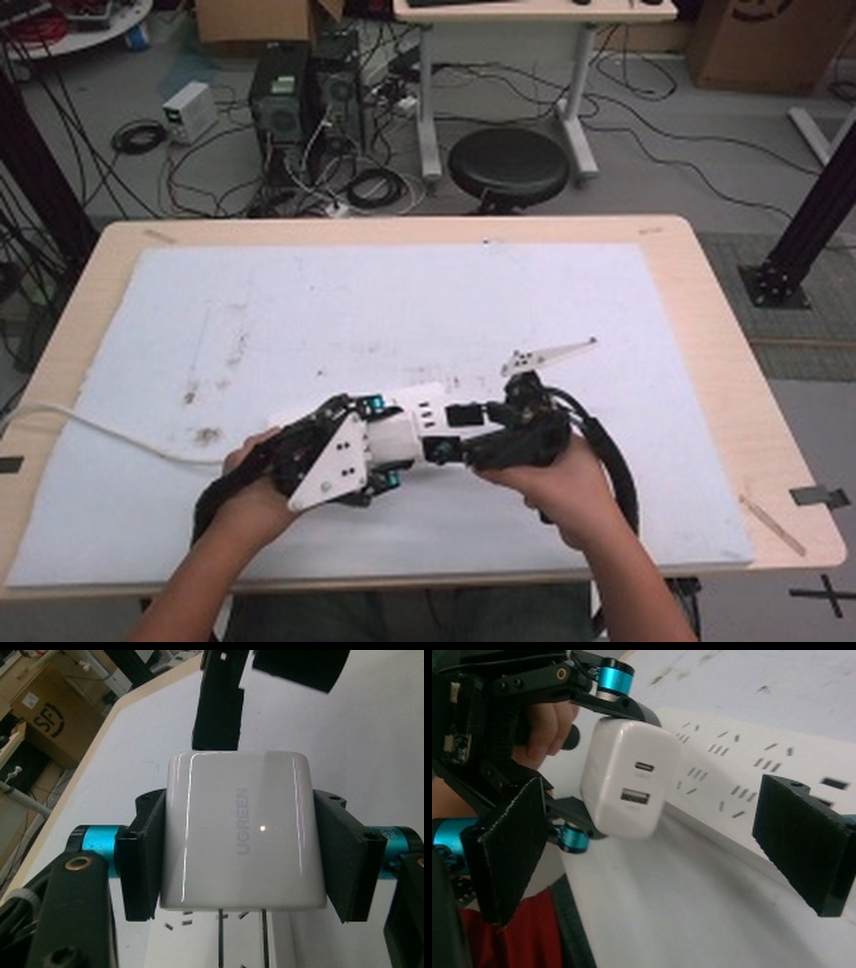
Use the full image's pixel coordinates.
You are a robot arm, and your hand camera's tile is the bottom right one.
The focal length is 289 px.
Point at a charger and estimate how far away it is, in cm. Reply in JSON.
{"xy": [628, 780], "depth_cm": 11.8}
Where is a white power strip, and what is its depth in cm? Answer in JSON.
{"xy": [744, 763], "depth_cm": 20.0}
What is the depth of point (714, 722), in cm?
24.0
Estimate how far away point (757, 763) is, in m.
0.194
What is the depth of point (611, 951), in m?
0.207
